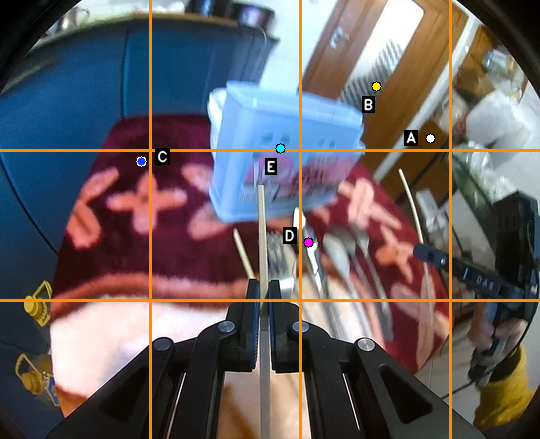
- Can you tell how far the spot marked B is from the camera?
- Around 106.1 cm.
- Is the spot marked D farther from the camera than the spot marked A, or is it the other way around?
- The spot marked A.
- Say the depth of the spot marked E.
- Around 18.3 cm.
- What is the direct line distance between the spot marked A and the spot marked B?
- Around 52.9 cm.
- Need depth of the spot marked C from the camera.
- Around 25.5 cm.
